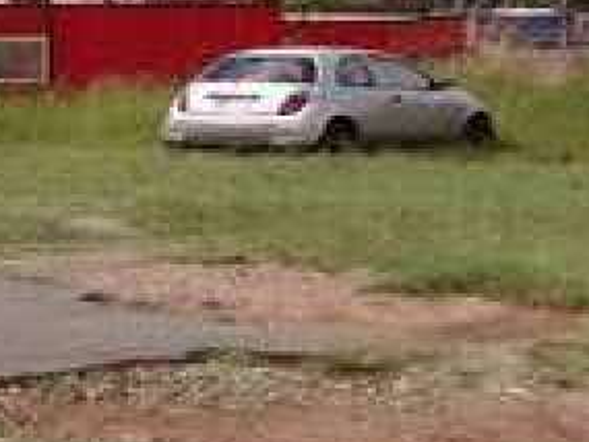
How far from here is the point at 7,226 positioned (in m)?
15.0

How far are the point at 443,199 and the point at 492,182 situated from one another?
2452 millimetres

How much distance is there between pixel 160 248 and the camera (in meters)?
13.8

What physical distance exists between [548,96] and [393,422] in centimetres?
1950

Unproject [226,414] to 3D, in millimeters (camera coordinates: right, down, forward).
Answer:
(-274, 777, 8667)

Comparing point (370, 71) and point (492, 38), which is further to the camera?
point (492, 38)

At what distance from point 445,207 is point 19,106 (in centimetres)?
1265

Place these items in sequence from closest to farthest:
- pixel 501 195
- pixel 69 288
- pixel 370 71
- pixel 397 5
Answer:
pixel 69 288 → pixel 501 195 → pixel 370 71 → pixel 397 5

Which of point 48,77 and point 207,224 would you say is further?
point 48,77

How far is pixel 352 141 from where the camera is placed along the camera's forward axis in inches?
954

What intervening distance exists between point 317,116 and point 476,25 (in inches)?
596

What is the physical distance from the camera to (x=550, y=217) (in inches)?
637

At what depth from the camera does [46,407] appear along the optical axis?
28.5 ft

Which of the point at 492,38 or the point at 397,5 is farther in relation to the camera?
the point at 397,5

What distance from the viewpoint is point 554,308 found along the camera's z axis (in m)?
11.5

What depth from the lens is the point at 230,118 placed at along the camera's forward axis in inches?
931

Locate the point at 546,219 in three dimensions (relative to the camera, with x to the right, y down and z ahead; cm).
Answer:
(186, -1, 1602)

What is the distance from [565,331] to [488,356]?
0.87m

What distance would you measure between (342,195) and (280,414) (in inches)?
364

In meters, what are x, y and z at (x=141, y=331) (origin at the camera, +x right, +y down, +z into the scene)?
(-0.74, 0.53, 10.37)

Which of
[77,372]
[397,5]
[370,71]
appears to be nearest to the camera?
[77,372]

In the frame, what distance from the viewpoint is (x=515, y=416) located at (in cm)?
876

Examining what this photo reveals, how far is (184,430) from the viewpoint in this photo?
27.3 feet
